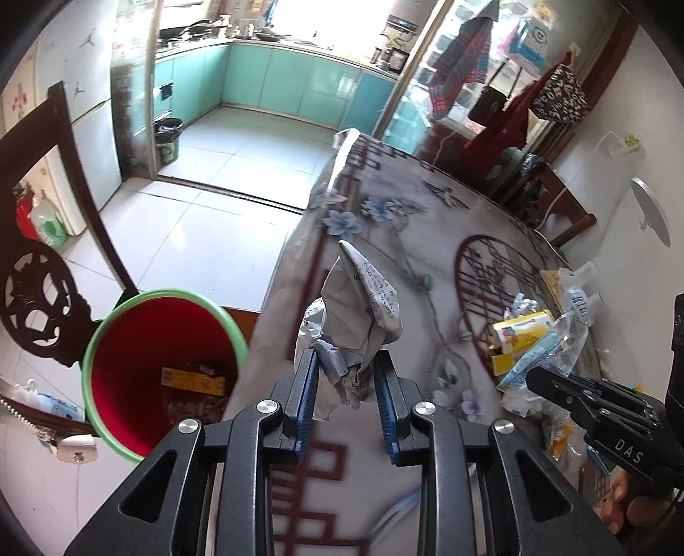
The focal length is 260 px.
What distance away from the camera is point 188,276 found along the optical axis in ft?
3.419

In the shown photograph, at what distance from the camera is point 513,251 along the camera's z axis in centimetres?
55.6

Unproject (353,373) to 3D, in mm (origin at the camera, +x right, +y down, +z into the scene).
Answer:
(5, 36, 108)

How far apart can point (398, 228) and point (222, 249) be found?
40.03 inches

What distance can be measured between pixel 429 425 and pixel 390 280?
0.288 meters

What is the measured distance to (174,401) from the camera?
0.385 m

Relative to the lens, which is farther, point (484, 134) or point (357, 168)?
point (484, 134)

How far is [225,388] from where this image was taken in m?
0.438

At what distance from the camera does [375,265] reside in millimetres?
357

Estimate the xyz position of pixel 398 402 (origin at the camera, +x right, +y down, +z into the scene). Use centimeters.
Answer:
(1.9, 3.9, 8.3)

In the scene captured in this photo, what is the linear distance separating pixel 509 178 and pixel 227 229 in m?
1.440

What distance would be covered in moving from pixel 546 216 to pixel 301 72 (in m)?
2.285

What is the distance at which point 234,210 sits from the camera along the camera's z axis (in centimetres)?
133.3

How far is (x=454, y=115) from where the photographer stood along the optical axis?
35.08 inches

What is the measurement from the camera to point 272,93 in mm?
1985

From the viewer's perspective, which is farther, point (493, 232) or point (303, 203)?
point (303, 203)
